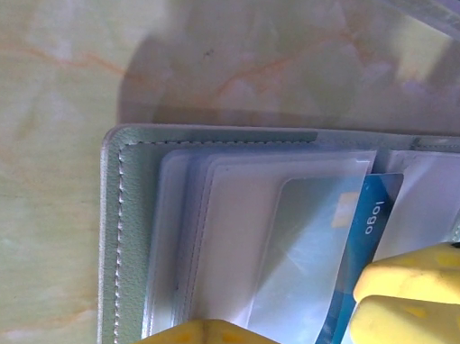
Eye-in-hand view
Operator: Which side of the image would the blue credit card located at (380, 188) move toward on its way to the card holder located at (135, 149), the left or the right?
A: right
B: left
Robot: B
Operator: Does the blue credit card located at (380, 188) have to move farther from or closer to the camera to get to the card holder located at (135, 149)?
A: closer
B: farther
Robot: A
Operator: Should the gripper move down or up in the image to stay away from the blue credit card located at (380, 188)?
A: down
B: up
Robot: A
